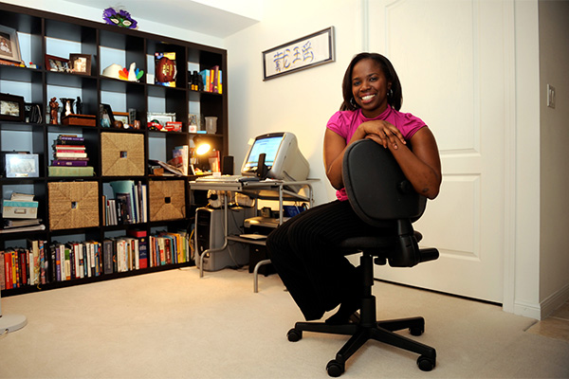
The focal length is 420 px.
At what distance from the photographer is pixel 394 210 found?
4.38 ft

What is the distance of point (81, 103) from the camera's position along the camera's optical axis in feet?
9.99

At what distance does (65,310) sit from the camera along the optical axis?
226cm

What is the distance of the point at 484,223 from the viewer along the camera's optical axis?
2299 millimetres

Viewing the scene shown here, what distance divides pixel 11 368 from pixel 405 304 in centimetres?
182

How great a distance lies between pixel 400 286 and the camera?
268cm

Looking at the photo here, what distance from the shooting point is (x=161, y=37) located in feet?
10.7

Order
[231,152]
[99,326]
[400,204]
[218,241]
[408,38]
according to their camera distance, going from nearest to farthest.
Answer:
[400,204] → [99,326] → [408,38] → [218,241] → [231,152]

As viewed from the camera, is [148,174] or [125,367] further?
[148,174]

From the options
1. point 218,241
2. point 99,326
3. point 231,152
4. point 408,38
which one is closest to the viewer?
point 99,326

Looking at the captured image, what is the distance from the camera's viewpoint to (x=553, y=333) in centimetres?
184

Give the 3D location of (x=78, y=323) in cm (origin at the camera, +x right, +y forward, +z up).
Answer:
(-101, 205, -66)

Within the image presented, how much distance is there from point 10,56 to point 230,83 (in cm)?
183

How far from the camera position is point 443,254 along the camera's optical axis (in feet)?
8.18

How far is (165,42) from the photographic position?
3.27m

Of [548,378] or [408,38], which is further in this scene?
[408,38]

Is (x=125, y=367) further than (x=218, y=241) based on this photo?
No

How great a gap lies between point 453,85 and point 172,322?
79.1 inches

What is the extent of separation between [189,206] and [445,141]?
2.02 metres

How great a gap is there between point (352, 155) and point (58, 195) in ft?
7.42

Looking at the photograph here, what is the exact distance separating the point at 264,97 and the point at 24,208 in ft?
6.63

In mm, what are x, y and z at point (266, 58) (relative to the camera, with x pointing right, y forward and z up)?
(-152, 3613, 1136)

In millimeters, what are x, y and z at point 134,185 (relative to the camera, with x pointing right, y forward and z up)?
(-1125, 3129, 32)
